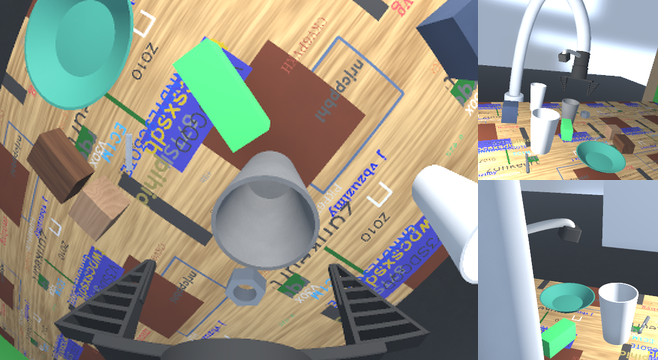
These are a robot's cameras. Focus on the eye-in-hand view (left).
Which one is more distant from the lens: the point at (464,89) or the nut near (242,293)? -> The nut near (242,293).
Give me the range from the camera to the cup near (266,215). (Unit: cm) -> It's roughly 24.5 centimeters from the lens.
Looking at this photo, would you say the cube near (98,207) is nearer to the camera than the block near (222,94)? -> nope
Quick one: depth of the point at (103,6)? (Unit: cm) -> Approximately 22.3 centimeters.
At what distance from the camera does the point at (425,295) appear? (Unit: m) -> Close to 1.115 meters.
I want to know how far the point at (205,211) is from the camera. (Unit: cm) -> 28.7 centimeters.
